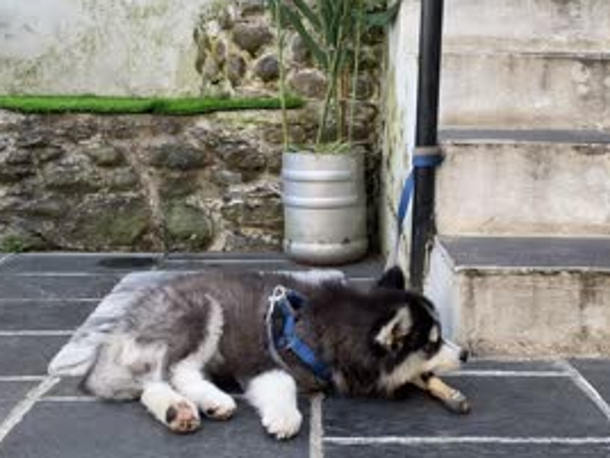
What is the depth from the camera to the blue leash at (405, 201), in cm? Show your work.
Edges: (439, 146), (386, 267)
Physical size across the line of sight: about 40.9 cm
Size in the image = sqrt((439 - 386)^2 + (267 - 146)^2) = 132 px
Focal length: about 810 px
Depth = focal length * physical size / size in the image = 810 * 40.9 / 132 = 251.0 cm
